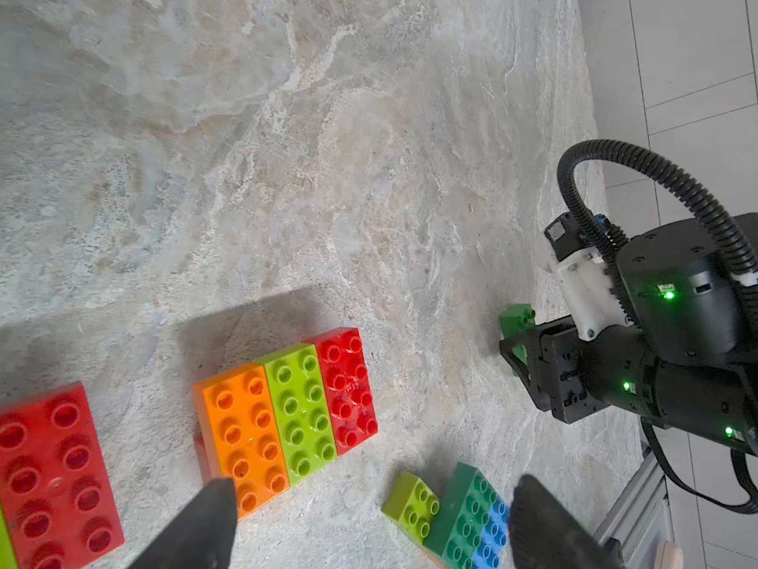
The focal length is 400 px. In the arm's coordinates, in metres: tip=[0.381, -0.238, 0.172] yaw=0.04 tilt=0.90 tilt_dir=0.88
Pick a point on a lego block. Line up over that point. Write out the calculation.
Lego block: pixel (40, 437)
Spot straight below the gripper: (208, 411)
Error right in the image ≈ -0.060 m
Error up in the image ≈ -0.002 m
Image right, in the arm's axes = (cos(yaw), sin(yaw)) = (cos(0.04), sin(0.04)) = (0.999, 0.040)
Image up, in the arm's axes = (-sin(yaw), cos(yaw)) = (-0.040, 0.999)
Move = error right × image right + error up × image up = -0.060 × (0.999, 0.040) + (-0.002) × (-0.040, 0.999) = (-0.060, -0.004) m
Goal = tip + move = (0.381, -0.238) + (-0.060, -0.004) = (0.321, -0.242) m
Distance to move = √((-0.060)² + (-0.004)²) = 0.060 m
Lined up before the move (within 0.02 m)? 0.060 ≥ 0.02, so no
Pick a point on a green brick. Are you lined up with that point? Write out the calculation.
Green brick: pixel (291, 365)
Spot straight below the gripper: (208, 411)
Error right in the image ≈ 0.042 m
Error up in the image ≈ 0.017 m
Image right, in the arm's axes = (cos(yaw), sin(yaw)) = (cos(0.04), sin(0.04)) = (0.999, 0.040)
Image up, in the arm's axes = (-sin(yaw), cos(yaw)) = (-0.040, 0.999)
Move = error right × image right + error up × image up = 0.042 × (0.999, 0.040) + 0.017 × (-0.040, 0.999) = (0.041, 0.019) m
Goal = tip + move = (0.381, -0.238) + (0.041, 0.019) = (0.422, -0.219) m
Distance to move = √(0.041² + 0.019²) = 0.045 m
Lined up (within 0.02 m)? 0.045 ≥ 0.02, so no
